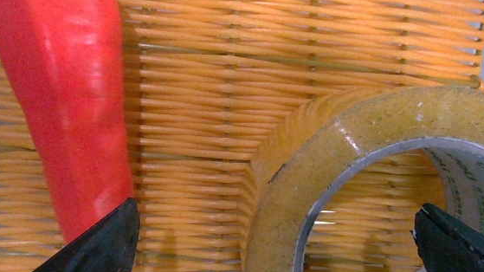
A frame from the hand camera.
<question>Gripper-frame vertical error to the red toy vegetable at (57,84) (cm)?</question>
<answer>up: 3.1</answer>
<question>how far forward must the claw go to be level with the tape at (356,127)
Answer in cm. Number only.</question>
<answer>0.6</answer>
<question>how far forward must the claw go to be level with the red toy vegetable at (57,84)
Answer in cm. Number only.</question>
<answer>2.4</answer>
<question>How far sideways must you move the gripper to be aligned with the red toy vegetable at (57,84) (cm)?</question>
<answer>left: 6.7</answer>
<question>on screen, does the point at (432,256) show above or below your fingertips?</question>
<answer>below</answer>
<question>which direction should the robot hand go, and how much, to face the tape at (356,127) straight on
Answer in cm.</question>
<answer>right: 2.2, then up: 2.5</answer>
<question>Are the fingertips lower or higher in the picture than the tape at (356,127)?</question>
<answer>lower</answer>
